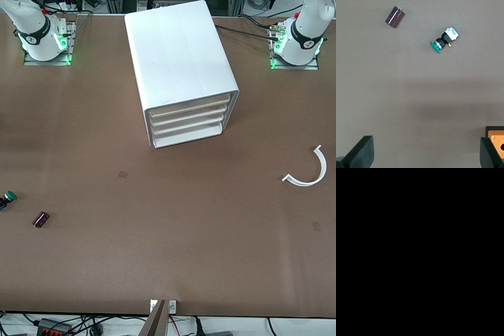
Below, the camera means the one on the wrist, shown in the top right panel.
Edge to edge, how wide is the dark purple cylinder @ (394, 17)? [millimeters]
Approximately 34mm.
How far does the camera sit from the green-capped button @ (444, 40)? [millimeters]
Approximately 503mm.
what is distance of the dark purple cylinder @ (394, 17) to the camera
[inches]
Approximately 19.5in.
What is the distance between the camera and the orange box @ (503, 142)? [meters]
Approximately 0.508m.
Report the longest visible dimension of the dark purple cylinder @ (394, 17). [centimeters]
Approximately 5.4cm.
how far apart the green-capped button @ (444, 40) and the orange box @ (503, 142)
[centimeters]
Approximately 33.2cm.
